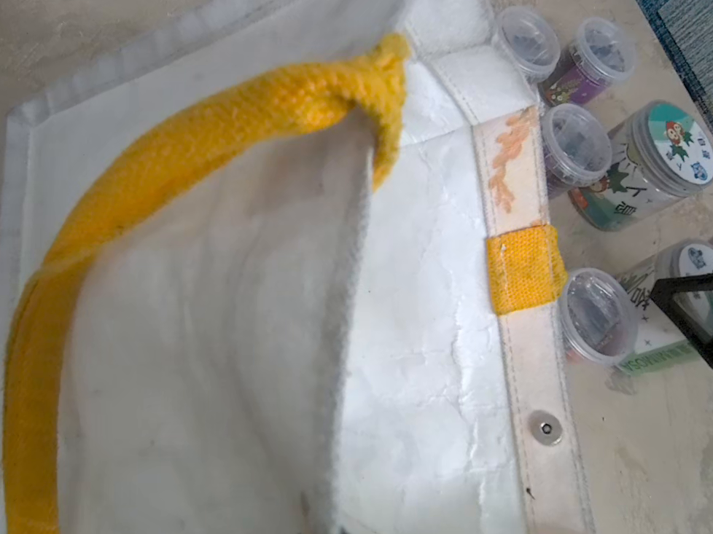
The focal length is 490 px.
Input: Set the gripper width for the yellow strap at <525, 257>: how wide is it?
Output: My estimate is 4 cm.
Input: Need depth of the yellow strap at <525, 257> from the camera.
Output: 25 cm or so.
